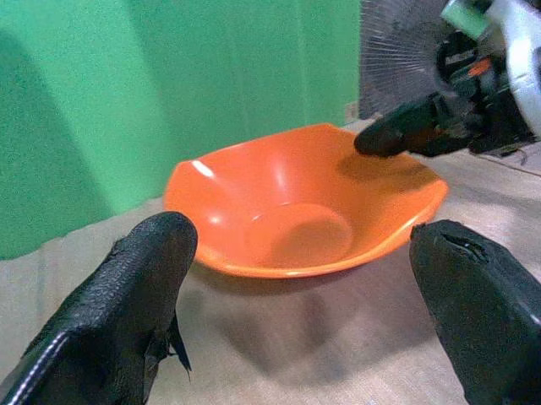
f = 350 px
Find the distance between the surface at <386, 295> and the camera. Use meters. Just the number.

0.224

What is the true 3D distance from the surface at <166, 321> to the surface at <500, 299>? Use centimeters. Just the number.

7.1

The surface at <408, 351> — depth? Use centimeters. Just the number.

19.2

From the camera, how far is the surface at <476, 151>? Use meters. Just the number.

0.215

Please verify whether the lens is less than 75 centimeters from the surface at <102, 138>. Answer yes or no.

Yes

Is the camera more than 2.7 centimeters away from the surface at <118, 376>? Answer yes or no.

Yes

